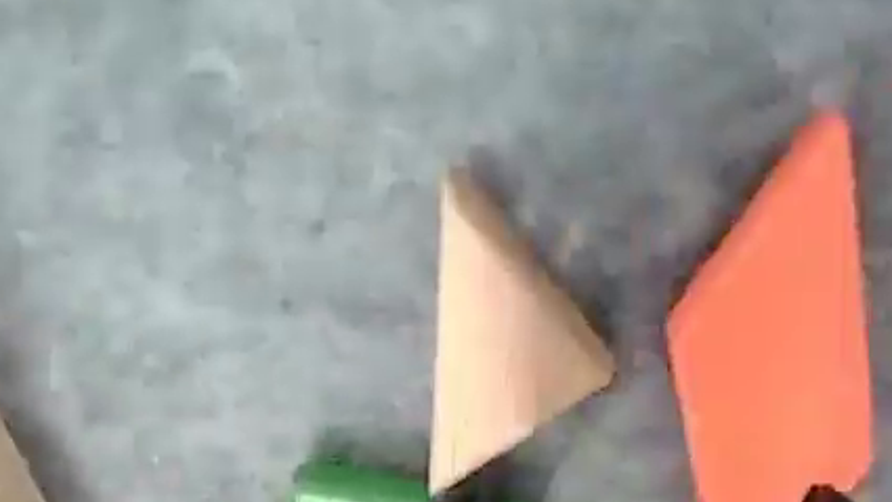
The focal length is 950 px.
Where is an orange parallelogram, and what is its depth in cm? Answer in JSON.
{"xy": [775, 345], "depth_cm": 12.9}
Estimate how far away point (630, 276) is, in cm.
13.2
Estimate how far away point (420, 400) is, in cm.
14.4
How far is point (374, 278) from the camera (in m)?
0.136
